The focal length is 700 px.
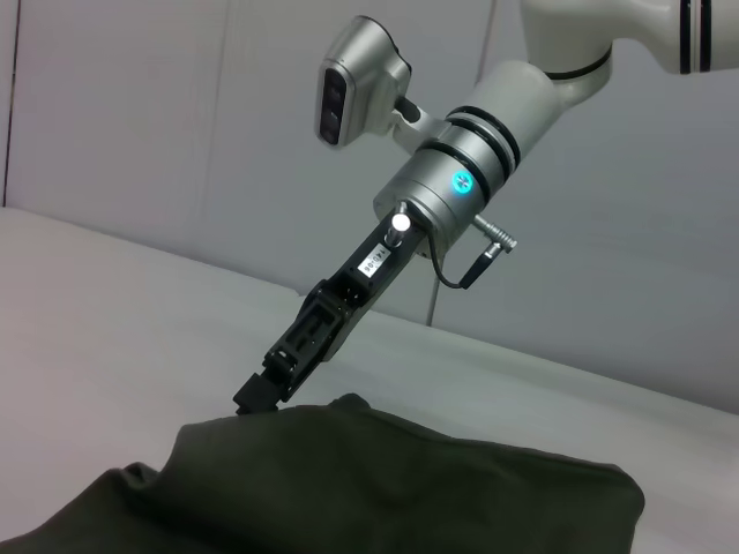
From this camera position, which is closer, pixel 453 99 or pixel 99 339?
pixel 99 339

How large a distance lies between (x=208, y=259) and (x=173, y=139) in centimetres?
17.5

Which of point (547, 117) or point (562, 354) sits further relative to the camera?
point (562, 354)

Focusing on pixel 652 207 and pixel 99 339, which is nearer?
pixel 99 339

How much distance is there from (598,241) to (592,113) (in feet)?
0.47

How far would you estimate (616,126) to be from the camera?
78.3 centimetres

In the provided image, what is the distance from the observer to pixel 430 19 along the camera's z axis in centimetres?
83.7

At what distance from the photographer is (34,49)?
3.452ft

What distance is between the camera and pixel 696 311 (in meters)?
0.79

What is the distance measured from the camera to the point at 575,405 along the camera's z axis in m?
0.69

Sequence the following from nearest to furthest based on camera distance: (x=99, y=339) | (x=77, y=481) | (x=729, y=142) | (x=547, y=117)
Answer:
1. (x=77, y=481)
2. (x=547, y=117)
3. (x=99, y=339)
4. (x=729, y=142)

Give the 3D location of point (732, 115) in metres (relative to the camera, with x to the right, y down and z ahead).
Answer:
(0.390, -0.174, 0.748)

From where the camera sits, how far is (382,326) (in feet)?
2.79

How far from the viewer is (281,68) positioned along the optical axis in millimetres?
917

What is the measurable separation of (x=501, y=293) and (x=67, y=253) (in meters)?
0.56

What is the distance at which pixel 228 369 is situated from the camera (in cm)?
61.5

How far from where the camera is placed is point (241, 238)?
0.98 m

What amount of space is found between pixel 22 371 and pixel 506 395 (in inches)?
16.75

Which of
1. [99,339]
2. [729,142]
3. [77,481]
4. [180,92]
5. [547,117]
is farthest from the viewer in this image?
[180,92]

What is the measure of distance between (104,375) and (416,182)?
29.1cm

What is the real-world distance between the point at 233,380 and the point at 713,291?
0.53 meters

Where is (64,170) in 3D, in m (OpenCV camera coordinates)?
(-0.450, -0.168, 1.072)

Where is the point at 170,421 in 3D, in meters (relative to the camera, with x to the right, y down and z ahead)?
(-0.134, 0.099, 0.494)
